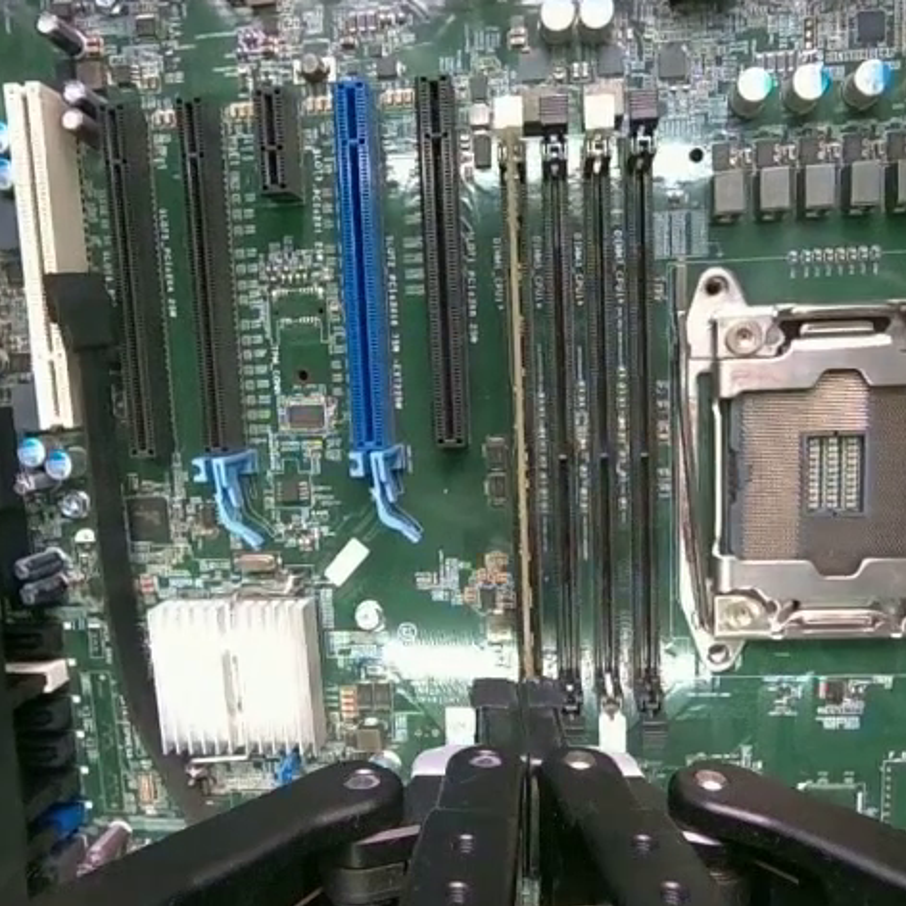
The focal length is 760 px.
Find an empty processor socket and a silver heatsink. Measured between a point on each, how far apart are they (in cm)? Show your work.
Empty processor socket: at (837, 471), depth ≈ 19.1 cm
Silver heatsink: at (238, 672), depth ≈ 20.3 cm
Offset across the image ≈ 16.5 cm
Depth offset = 20.3 - 19.1 = 1.2 cm
Straight-line distance = √(offset across the image² + depth offset²) = √(16.5² + 1.2²) = 16.5 cm
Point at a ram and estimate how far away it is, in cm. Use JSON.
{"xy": [519, 405], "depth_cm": 19.3}
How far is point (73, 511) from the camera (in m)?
0.213
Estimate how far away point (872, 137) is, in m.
0.182
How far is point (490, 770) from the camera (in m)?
0.104
